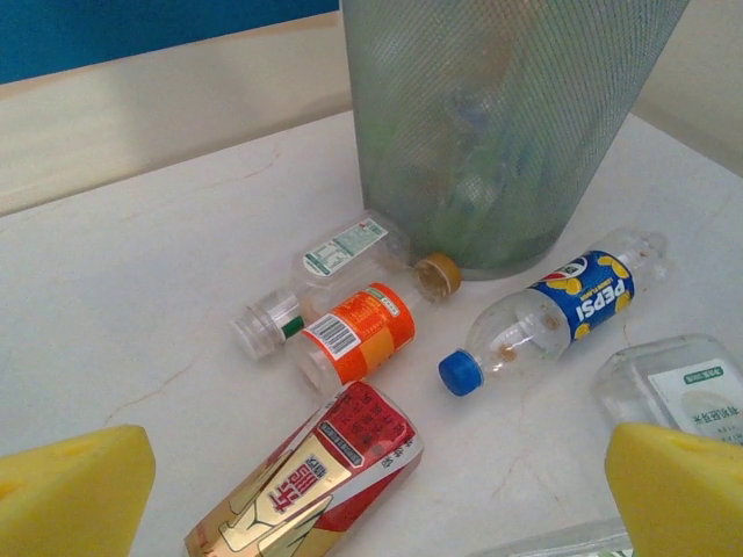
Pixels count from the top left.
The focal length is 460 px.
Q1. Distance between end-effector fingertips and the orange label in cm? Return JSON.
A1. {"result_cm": 24.1}

